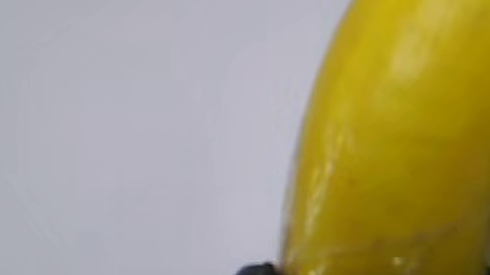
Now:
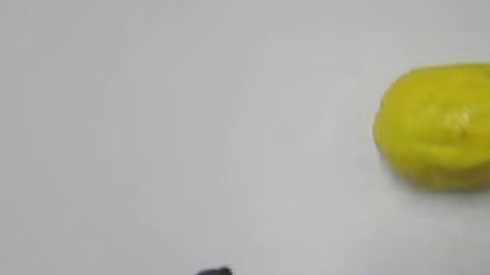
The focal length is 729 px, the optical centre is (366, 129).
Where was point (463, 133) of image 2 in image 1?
out of view
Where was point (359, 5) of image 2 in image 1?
out of view
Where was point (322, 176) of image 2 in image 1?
out of view
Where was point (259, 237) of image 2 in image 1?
out of view
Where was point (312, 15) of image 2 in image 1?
out of view
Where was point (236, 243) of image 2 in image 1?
out of view
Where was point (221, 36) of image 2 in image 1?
out of view
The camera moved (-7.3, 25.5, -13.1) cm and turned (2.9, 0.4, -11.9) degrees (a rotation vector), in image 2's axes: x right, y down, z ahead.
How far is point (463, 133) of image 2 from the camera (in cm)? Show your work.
In image 1: out of view, so can't triangulate
Depth by eye ≈ 32.6 cm
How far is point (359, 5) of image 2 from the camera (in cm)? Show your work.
In image 1: out of view, so can't triangulate
Depth by eye ≈ 41.0 cm
